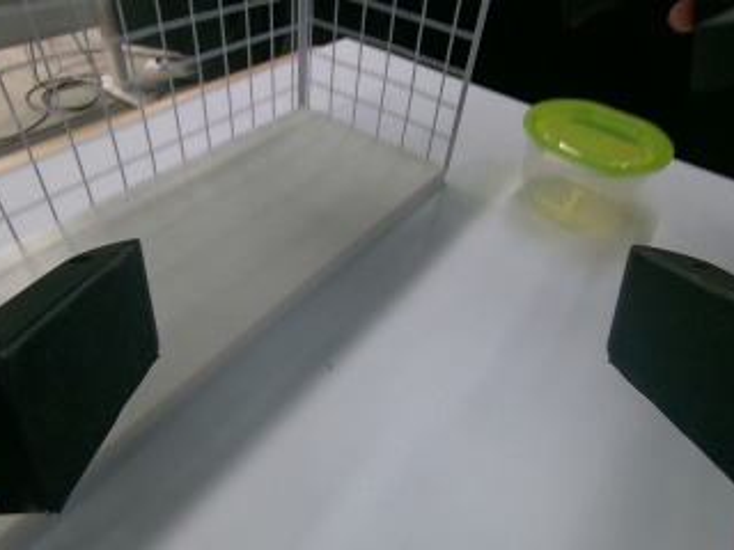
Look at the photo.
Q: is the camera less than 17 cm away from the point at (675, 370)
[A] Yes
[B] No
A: [A]
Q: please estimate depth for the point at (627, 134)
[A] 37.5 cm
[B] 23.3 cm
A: [A]
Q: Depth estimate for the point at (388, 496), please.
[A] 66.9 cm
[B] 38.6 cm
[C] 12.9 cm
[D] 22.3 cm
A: [D]
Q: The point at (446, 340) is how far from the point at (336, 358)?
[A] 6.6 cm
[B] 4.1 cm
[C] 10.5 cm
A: [A]
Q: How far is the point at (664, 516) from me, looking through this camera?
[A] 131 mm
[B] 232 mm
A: [B]
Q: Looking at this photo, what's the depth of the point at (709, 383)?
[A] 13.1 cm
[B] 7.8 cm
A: [B]
